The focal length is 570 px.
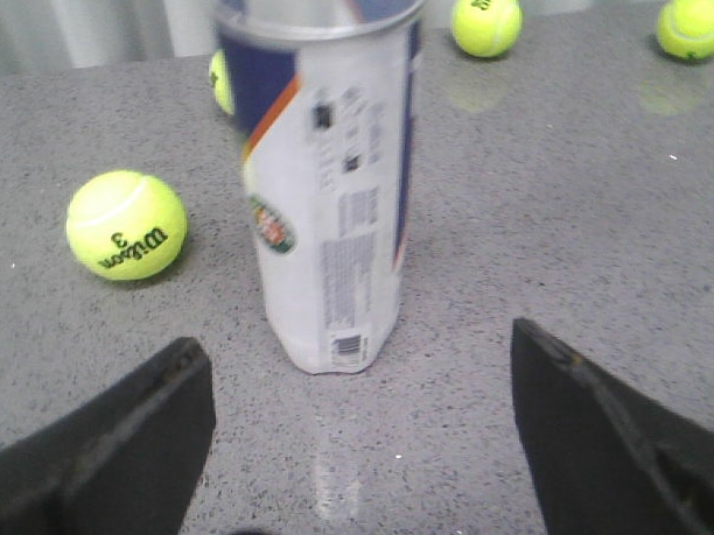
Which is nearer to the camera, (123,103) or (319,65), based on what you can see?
(319,65)

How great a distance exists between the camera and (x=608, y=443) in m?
0.08

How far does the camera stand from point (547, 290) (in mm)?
370

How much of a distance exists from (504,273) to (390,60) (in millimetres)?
228

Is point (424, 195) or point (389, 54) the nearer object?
point (389, 54)

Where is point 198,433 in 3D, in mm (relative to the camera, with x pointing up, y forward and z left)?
(-29, 104, 28)

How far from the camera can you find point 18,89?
51.9 centimetres

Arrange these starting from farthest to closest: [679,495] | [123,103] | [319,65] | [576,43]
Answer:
[576,43]
[123,103]
[319,65]
[679,495]

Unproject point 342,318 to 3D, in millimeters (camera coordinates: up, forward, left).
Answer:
(-25, 278, 7)

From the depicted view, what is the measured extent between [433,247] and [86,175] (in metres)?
0.27

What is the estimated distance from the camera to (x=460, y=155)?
0.47 meters

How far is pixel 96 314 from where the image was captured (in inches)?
13.90

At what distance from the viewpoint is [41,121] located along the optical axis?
1.594ft

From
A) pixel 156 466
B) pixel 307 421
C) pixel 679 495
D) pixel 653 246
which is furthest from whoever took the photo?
pixel 653 246

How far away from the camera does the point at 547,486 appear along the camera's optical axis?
9.9 centimetres

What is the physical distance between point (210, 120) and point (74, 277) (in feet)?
0.62

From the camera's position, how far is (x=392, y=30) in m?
0.17

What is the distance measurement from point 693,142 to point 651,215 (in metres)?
0.11

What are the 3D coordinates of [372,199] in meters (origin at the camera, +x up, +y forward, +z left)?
(0.027, 0.226, -0.006)

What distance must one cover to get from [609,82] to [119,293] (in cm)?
47.4

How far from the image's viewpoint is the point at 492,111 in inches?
20.06

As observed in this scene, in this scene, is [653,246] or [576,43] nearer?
[653,246]

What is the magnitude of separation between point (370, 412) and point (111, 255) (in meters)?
0.17
